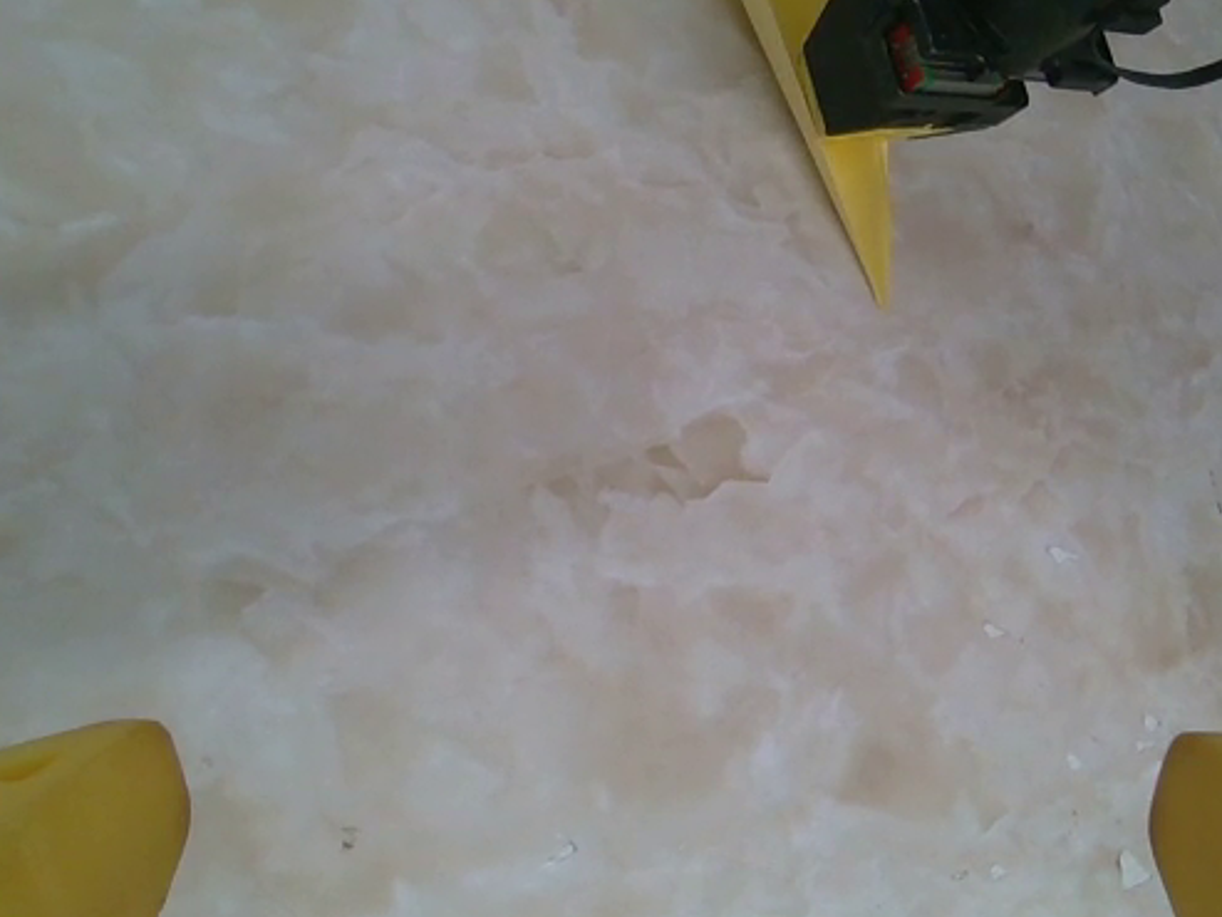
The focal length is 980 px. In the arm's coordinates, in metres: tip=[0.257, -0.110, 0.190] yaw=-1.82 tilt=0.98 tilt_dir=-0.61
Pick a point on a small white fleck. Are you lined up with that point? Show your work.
Small white fleck: at (1131, 871)
Going straight down, the gripper lands at: (327, 829)
Error right in the picture ≈ 0.279 m
Error up in the picture ≈ -0.009 m
Picture right, in the arm's axes = (cos(yaw), sin(yaw)) = (cos(-1.82), sin(-1.82)) = (-0.247, -0.969)
Picture up, in the arm's axes = (-sin(yaw), cos(yaw)) = (0.969, -0.247)
Move = error right × picture right + error up × picture up = 0.279 × (-0.247, -0.969) + (-0.009) × (0.969, -0.247) = (-0.078, -0.268) m
New position = tip + move = (0.257, -0.110) + (-0.078, -0.268) = (0.179, -0.378) m
Distance to move = √((-0.078)² + (-0.268)²) = 0.279 m
Lined up (within 0.02 m)? 0.279 ≥ 0.02, so no
